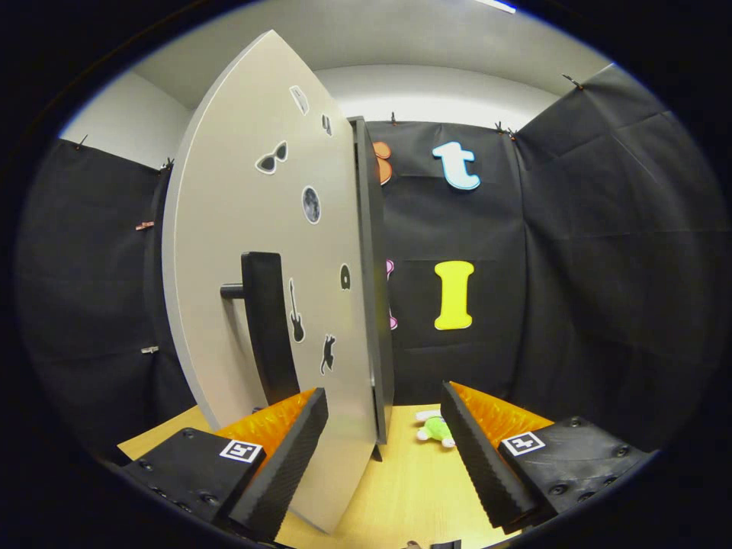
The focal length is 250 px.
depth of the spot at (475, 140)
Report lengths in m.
Looks like 1.021 m.
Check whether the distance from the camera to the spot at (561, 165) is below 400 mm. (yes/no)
No.
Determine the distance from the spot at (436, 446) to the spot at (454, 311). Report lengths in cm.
About 64.2 cm.
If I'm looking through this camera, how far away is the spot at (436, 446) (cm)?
51.3 cm.
